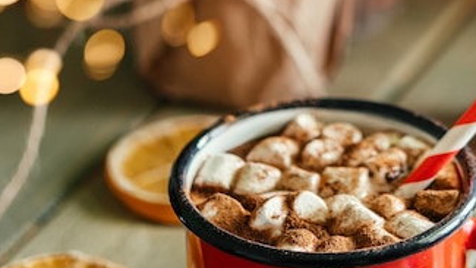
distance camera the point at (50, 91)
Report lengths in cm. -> Maybe 79.3 centimetres.
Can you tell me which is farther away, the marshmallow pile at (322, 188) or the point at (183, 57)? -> The farther one is the point at (183, 57).
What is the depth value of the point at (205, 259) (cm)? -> 57.1 centimetres from the camera.
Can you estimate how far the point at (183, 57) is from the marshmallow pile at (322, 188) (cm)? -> 20.3 centimetres
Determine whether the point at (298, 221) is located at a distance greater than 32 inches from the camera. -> no
